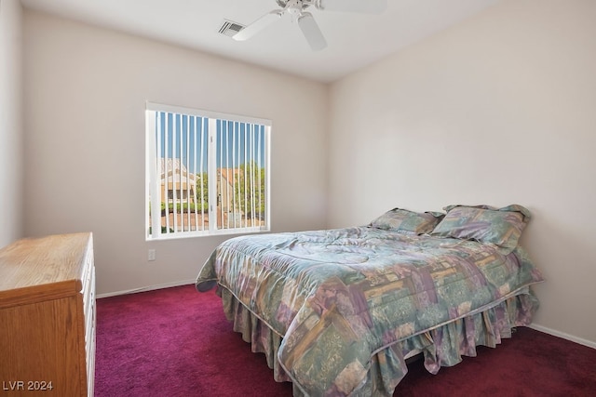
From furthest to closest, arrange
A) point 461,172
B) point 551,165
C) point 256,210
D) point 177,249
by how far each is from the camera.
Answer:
1. point 256,210
2. point 177,249
3. point 461,172
4. point 551,165

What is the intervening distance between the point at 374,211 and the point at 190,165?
2.30m

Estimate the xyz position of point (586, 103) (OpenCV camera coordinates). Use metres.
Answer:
(2.04, -0.67, 2.08)

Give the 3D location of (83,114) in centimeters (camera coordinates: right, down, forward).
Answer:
(-207, -81, 284)

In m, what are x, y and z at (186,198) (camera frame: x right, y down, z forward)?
(-1.30, 0.00, 3.43)

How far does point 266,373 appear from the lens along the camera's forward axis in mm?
1732

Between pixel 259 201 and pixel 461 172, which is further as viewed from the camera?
pixel 259 201

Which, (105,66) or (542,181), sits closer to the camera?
(542,181)

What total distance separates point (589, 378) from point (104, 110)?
4269 millimetres

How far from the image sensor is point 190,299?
2.91 m

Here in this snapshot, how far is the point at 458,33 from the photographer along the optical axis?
111 inches

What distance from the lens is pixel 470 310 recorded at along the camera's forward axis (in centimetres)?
178

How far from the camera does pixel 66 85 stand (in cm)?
277

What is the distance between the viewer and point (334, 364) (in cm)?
120

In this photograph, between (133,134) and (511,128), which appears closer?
(511,128)

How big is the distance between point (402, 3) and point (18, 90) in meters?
3.29

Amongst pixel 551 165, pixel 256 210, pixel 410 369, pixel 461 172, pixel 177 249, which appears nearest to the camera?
pixel 410 369

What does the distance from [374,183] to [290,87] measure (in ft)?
5.83

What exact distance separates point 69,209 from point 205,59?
2.16 meters

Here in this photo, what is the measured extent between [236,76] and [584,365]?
13.3ft

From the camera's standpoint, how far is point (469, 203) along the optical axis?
2736 mm

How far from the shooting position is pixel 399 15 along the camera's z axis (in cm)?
266

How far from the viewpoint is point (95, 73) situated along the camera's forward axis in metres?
2.88
